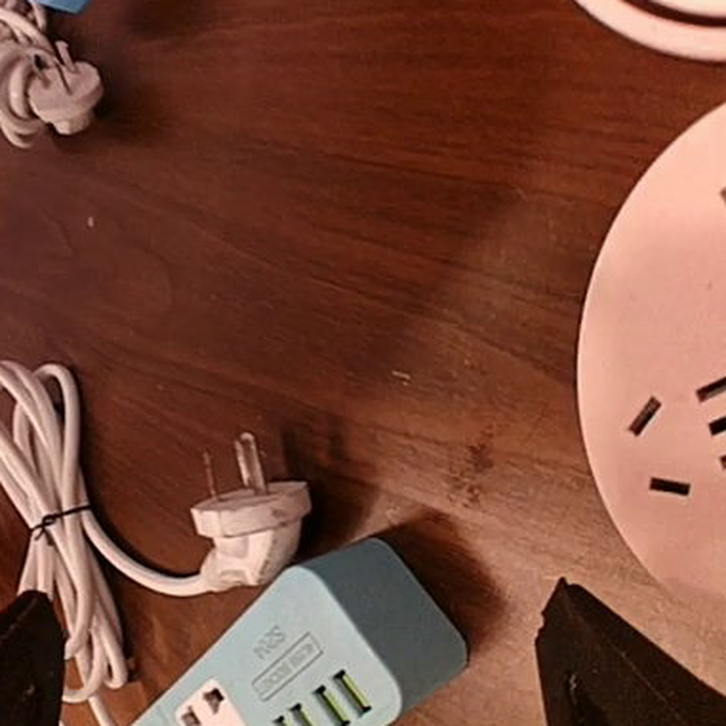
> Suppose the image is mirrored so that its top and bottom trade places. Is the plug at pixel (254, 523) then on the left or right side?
left
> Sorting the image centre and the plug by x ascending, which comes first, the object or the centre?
the object
